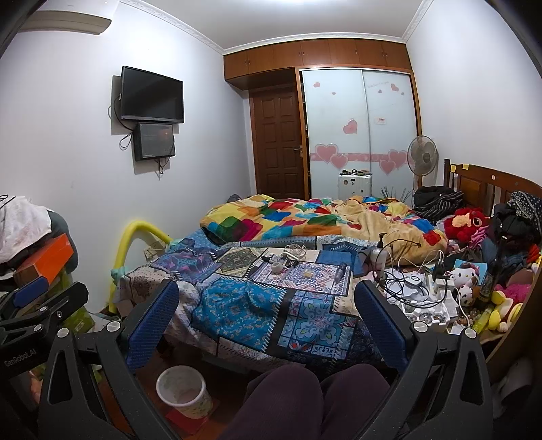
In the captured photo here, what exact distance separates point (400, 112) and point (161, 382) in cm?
307.4

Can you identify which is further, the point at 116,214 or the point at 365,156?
the point at 365,156

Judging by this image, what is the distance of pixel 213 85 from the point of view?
210.6cm

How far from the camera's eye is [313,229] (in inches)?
36.90

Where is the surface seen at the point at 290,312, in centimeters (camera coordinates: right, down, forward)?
(7.0, 24.4, 53.5)

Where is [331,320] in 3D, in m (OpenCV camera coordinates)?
(0.176, 0.253, 0.489)

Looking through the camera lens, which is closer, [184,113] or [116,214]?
[116,214]

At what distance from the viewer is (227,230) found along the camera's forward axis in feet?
3.689

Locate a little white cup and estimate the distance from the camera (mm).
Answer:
(277, 267), 689 mm

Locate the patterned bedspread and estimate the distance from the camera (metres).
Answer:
(271, 305), 0.557 metres

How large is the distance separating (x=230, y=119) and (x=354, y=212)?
2154 mm

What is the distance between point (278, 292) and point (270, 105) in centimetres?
305.2

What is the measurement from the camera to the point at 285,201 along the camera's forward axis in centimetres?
149.1

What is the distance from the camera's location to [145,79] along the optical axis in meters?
1.089

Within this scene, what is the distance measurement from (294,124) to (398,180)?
169.1cm

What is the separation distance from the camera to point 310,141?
7.638 ft

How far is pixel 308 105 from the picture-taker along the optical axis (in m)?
2.182

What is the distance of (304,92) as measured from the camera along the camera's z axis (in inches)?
84.10

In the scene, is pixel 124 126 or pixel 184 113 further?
pixel 184 113

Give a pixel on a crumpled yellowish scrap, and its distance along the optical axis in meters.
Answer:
(309,273), 0.650 meters
